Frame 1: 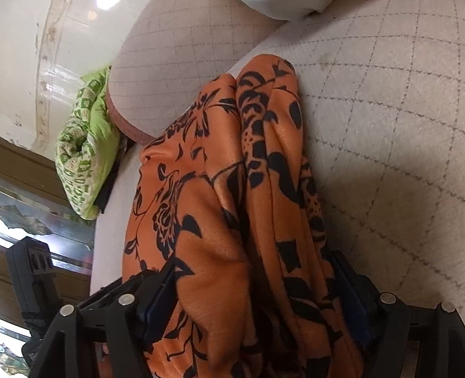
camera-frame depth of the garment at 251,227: 9.7 centimetres
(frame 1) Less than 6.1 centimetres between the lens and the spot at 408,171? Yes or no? No
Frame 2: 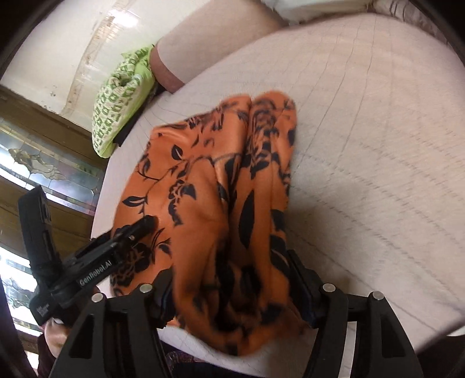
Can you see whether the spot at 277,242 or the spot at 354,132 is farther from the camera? The spot at 354,132
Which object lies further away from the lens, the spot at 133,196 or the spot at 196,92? The spot at 196,92
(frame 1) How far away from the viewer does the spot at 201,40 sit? 31.8 centimetres
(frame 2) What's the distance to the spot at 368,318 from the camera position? 4.8 centimetres
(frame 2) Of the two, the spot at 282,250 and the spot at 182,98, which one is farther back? The spot at 182,98
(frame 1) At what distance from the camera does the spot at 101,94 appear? 57.6 centimetres
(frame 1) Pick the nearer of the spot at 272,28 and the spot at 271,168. The spot at 271,168
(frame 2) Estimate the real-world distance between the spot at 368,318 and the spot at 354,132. 14.5 centimetres
